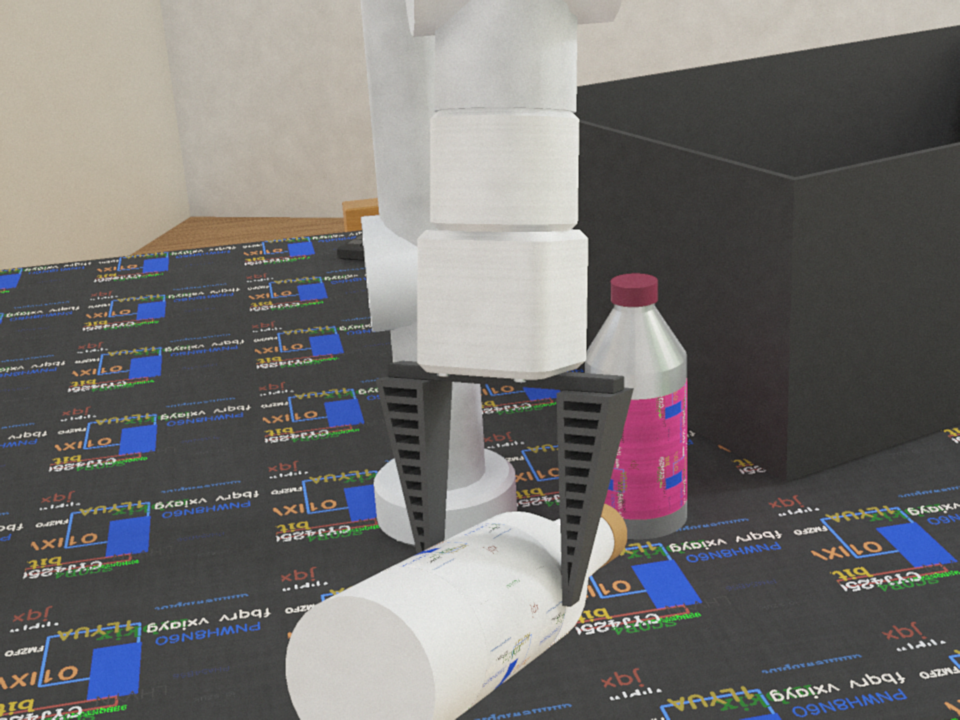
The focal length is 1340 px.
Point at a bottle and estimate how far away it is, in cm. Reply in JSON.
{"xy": [441, 623], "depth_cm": 46.5}
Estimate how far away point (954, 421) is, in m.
1.028
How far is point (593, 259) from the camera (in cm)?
112.1
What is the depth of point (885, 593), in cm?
81.8
